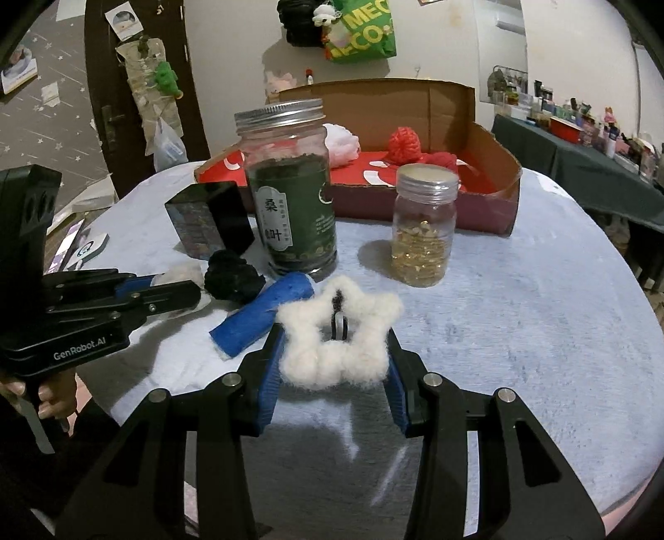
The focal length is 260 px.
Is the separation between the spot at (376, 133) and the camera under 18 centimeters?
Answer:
no
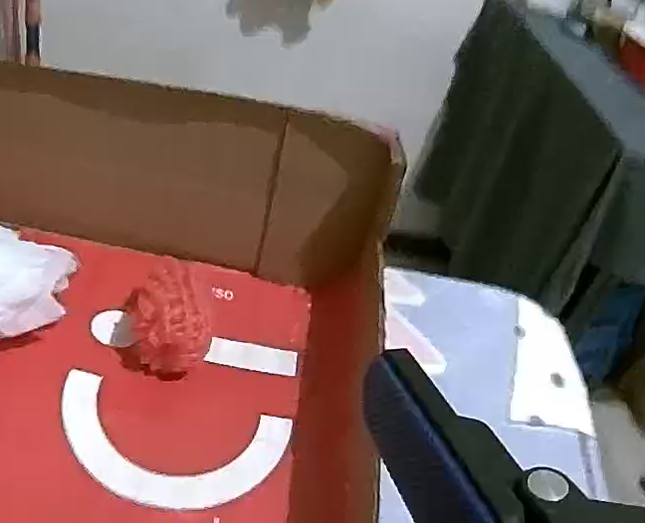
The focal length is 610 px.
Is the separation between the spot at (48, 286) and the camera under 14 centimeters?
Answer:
no
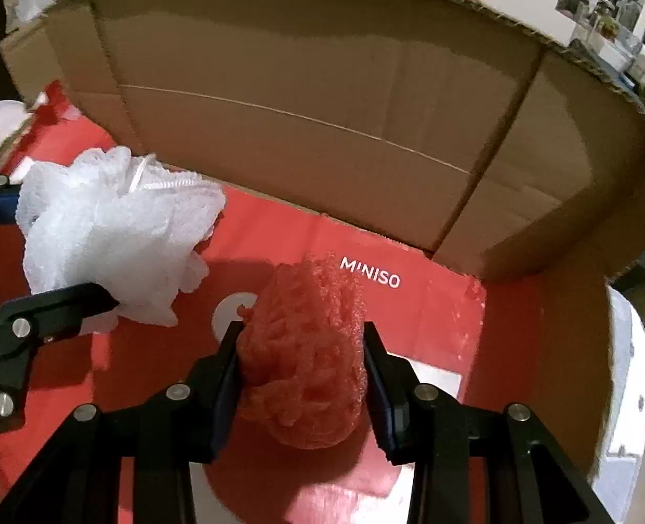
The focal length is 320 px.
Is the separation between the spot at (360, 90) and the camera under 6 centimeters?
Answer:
no
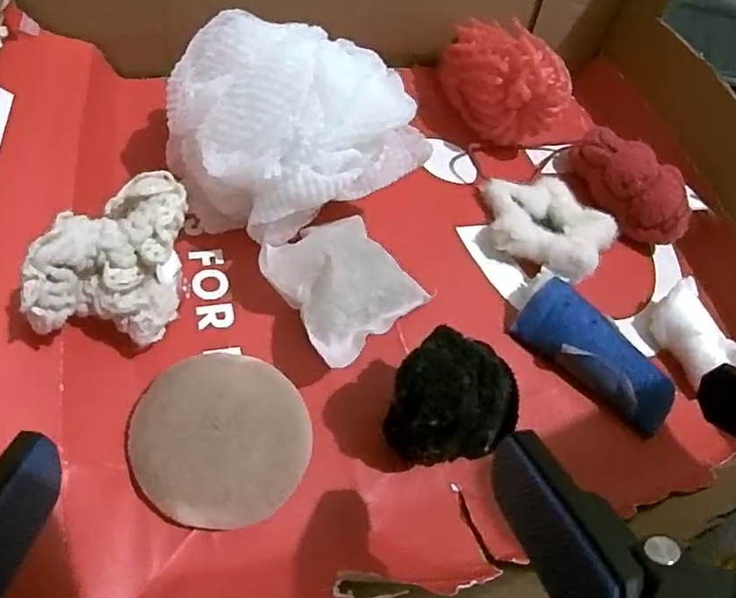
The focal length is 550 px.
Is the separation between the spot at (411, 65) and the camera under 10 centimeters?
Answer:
no
